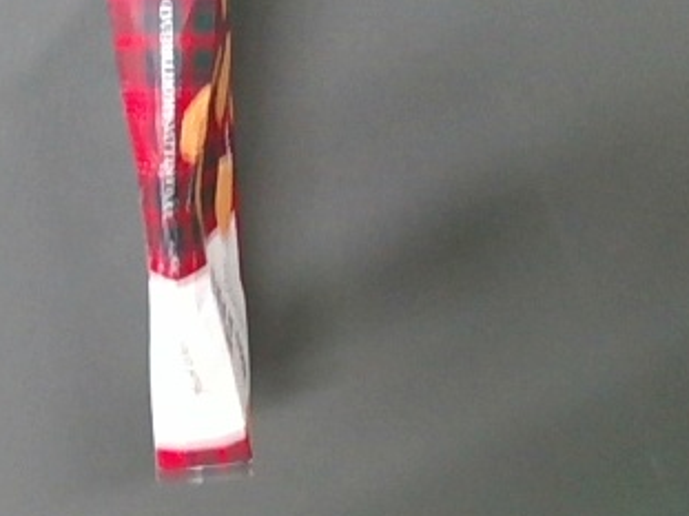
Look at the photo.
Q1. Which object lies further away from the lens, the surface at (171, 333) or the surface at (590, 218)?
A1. surface at (590, 218)

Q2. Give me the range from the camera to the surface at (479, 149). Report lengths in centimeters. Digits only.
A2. 43.4

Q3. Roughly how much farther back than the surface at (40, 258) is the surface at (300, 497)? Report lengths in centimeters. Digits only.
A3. 6.4

